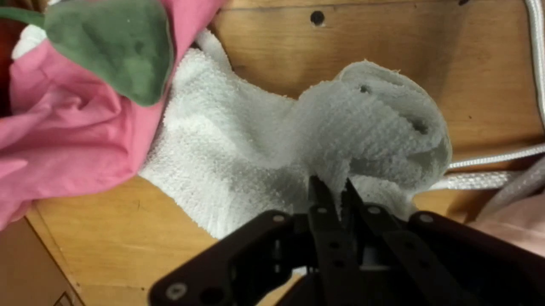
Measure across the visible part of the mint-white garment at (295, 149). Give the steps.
Physical size ~ 17.7 cm
Endpoints: (160, 124), (439, 177)
Size in pixels = sqrt((439 - 160)**2 + (177 - 124)**2) = 284 px
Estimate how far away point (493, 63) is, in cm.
21.2
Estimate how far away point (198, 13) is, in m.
0.203
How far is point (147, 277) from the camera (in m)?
0.370
